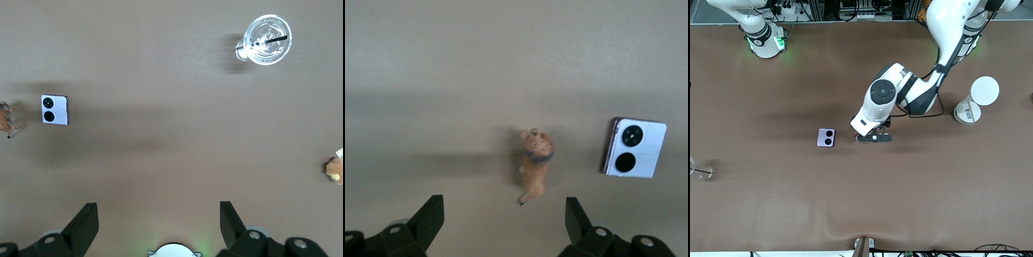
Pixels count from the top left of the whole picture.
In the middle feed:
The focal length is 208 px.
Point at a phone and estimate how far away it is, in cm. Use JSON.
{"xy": [635, 155], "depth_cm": 29.7}
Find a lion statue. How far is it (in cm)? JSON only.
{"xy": [534, 166], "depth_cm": 24.1}
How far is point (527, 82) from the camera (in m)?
0.272
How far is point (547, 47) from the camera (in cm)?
26.4
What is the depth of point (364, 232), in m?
0.298
